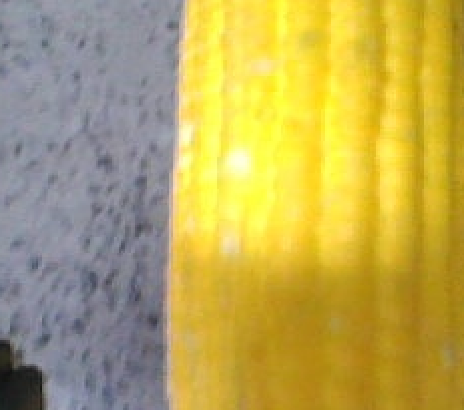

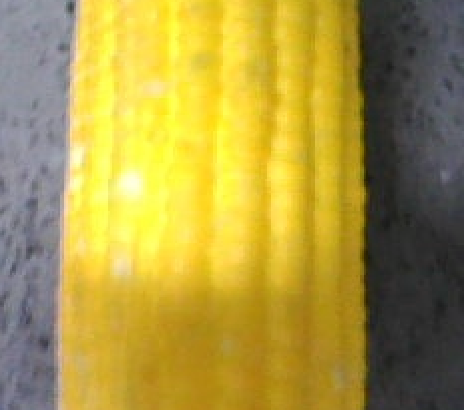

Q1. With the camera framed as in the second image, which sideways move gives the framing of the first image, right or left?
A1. left

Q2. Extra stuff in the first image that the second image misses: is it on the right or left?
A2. left

